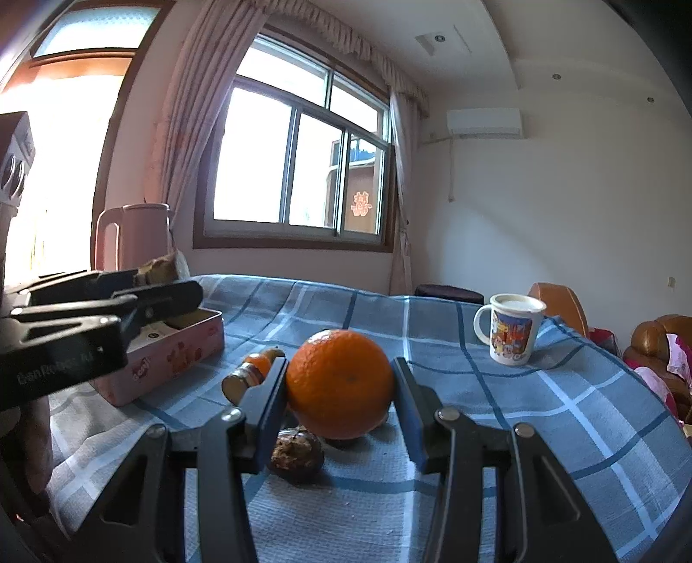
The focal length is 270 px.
Would the pink kettle need a longer hook than the round orange fruit at [340, 378] to pull it in to the camera?
a. yes b. no

a

A robot reported the cartoon mug as the less distant object compared with the round orange fruit at [340, 378]. Was that report accurate?
a. no b. yes

a

Compared with the cartoon mug, which side edge of the frame is the pink kettle closer to, left or right?
a. left b. right

a

If the frame were rotated by one half-turn, where would the pink kettle sit relative to the cartoon mug, right or left?
a. left b. right

b

Would a positive result for the width of the round orange fruit at [340, 378] minus the width of the cartoon mug indicate a calculation mistake?
a. no b. yes

b

For a product photo, which of the round orange fruit at [340, 378] or the cartoon mug would fit in the smaller light tent?
a. the cartoon mug b. the round orange fruit

b

